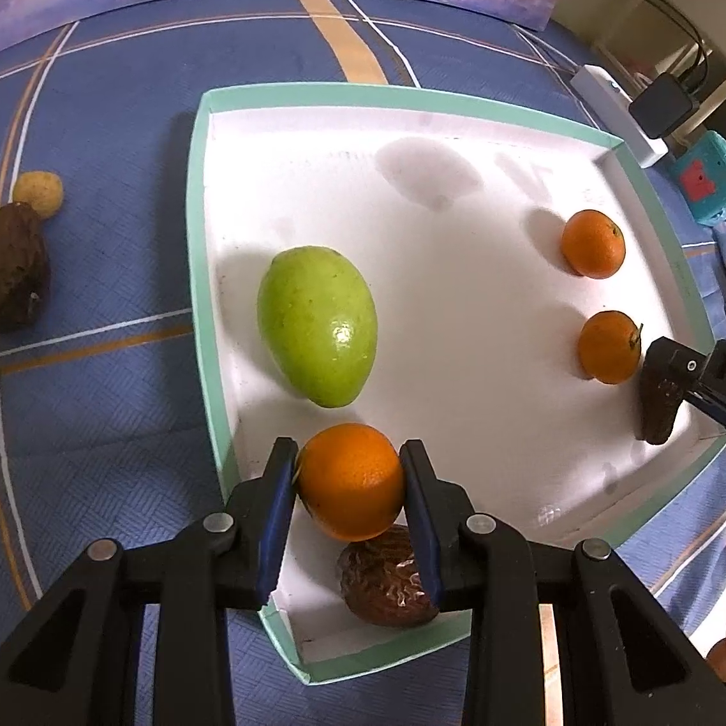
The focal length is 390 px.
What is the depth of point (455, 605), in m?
0.06
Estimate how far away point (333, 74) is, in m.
0.19
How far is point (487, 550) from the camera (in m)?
0.07
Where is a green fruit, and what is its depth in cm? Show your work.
Location: (314, 307)
Endpoints: (317, 247), (317, 404)
Apparent span = 404 − 247 = 157 px
Real span ≈ 5.0 cm
Depth = focal length × real span ÷ apparent span = 390 × 5.0 ÷ 157 = 12.4 cm
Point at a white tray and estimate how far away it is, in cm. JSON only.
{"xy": [449, 197], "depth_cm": 18.4}
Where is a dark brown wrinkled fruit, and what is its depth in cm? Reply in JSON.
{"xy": [13, 275], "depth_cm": 10.4}
